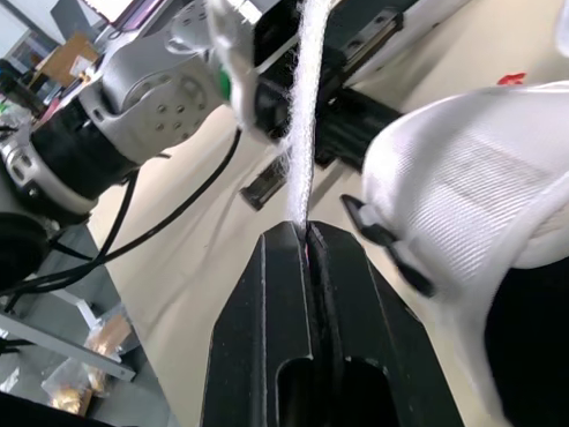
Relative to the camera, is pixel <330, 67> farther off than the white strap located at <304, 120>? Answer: Yes.
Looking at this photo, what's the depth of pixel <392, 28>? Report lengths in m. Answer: 0.23 m.
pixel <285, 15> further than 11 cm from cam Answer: Yes.
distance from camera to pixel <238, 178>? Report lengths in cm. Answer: 36 cm.
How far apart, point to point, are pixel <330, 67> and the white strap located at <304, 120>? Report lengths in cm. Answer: 13 cm.
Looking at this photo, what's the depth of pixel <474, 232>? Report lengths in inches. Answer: 4 in.
